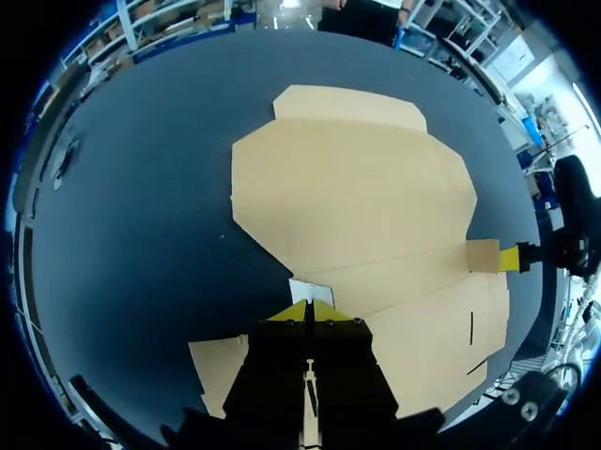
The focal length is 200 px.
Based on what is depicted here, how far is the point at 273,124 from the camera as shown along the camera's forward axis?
164mm

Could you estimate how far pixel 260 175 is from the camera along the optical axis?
0.151m

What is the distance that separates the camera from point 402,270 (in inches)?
6.08

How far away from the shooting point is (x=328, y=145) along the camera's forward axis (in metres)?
0.167

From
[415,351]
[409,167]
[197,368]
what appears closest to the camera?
[197,368]

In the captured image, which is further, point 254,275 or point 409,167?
point 409,167

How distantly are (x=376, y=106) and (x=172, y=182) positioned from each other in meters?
0.230

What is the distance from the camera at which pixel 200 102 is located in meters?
0.159

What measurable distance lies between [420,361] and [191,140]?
1.006 feet

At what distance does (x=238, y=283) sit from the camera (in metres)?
0.133

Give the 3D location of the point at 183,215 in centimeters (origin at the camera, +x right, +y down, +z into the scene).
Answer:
(-10.0, -1.3, 13.5)

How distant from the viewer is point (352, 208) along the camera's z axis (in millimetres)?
158

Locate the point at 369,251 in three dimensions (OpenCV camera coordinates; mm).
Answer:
(49, 16, 153)

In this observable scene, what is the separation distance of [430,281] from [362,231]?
0.086m

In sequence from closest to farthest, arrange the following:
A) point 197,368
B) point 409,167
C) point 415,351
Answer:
point 197,368
point 415,351
point 409,167

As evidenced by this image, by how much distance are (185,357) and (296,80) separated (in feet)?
0.989

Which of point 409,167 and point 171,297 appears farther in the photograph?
point 409,167

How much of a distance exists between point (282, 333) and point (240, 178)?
0.396 feet

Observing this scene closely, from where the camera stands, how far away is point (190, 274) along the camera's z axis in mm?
127

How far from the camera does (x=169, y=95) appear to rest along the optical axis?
0.156m

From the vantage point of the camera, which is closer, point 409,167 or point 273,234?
point 273,234

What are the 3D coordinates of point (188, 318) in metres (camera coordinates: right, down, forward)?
(-0.092, 0.066, 0.120)

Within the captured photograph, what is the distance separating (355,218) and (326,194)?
0.031 m
